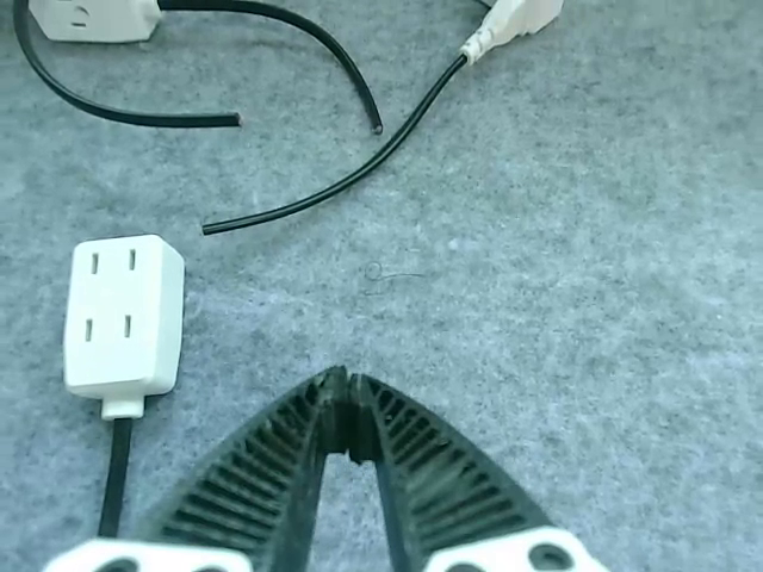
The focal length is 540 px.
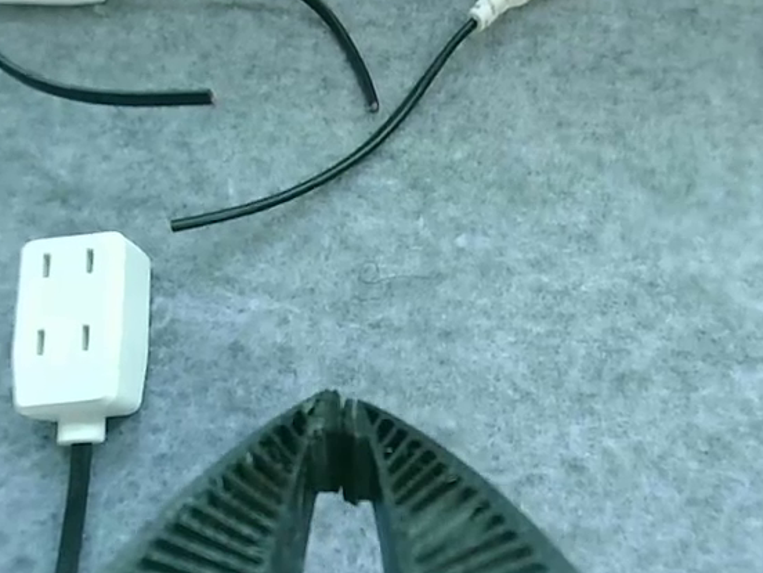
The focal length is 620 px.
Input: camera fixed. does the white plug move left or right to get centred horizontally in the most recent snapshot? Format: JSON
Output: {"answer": "right"}
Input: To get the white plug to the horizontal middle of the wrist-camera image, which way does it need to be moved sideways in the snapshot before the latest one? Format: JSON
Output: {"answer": "right"}
